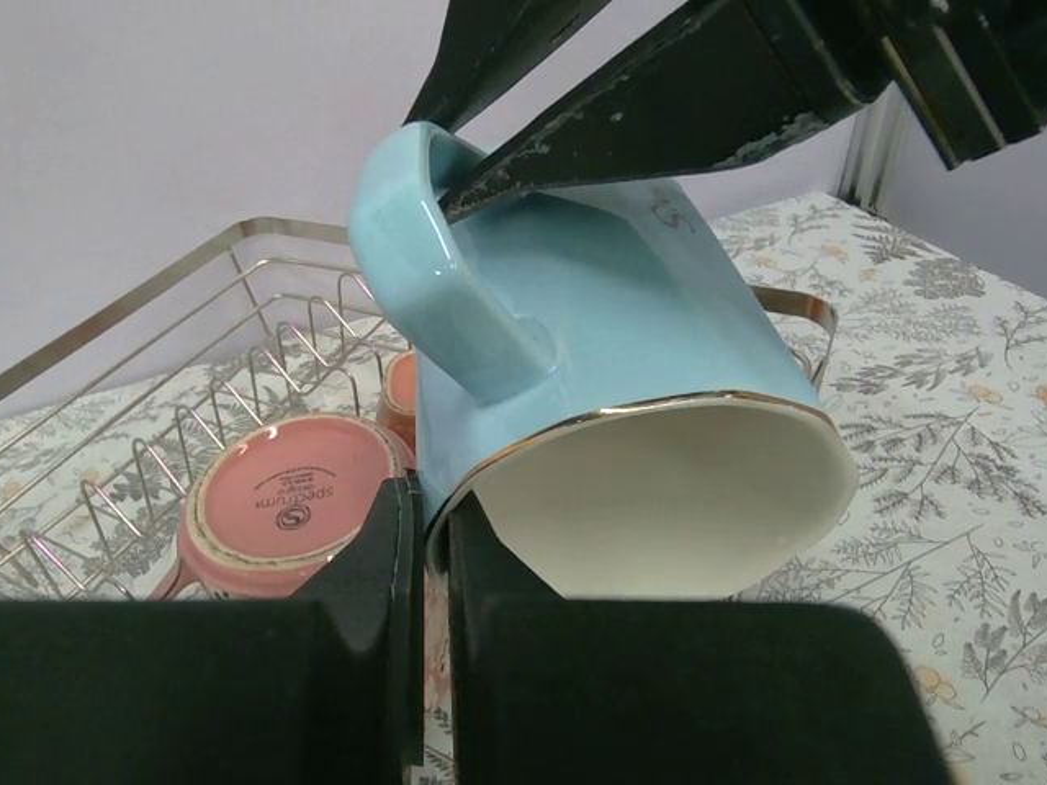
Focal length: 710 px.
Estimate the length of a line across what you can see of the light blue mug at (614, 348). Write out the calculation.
Real size ~ 7.1 cm
Endpoints: (417, 397), (765, 312)
Apparent size = sqrt((765 - 417)**2 + (397 - 312)**2) = 358 px
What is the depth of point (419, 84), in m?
0.510
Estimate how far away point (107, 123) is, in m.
0.463
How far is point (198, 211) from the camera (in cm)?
51.5
